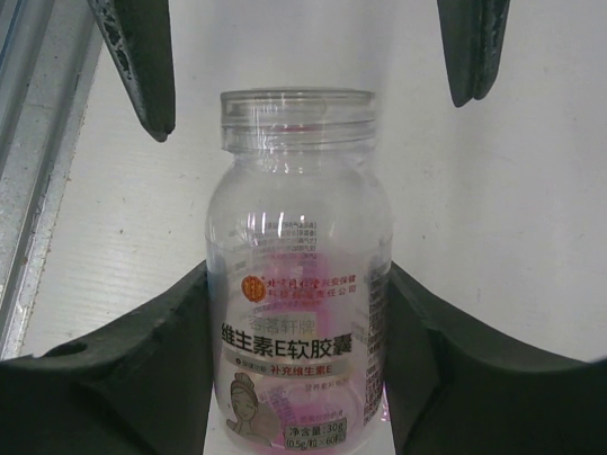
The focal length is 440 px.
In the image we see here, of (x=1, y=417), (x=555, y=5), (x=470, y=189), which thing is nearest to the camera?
(x=1, y=417)

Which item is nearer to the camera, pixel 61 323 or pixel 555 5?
pixel 61 323

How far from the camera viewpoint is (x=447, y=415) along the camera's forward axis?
7.4 cm

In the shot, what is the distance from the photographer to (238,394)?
0.11 meters

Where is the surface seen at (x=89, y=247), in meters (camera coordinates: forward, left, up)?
(0.264, 0.129, -0.012)

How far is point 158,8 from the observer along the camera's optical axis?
4.76 inches

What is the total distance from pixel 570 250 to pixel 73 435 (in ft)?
1.02

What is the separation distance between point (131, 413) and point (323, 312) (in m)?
0.05

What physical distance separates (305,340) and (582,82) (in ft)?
1.04

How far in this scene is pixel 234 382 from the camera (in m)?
0.11

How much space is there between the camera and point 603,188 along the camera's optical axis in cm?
29.8

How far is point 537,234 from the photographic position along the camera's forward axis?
0.29m

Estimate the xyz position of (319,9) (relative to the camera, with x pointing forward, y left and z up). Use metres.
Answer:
(0.301, -0.011, 0.152)

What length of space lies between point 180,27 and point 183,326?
254mm

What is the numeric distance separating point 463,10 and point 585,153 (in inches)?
9.80

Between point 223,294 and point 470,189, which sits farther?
point 470,189

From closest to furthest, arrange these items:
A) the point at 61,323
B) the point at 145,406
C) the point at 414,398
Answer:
1. the point at 145,406
2. the point at 414,398
3. the point at 61,323

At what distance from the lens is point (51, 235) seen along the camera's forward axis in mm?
264

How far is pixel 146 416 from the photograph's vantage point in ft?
0.25

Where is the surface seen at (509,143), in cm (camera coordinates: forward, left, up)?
(29.7, -14.1, 5.8)

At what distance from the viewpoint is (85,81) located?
0.923ft

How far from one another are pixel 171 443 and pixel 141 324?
0.083 feet

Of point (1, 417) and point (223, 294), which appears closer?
point (1, 417)
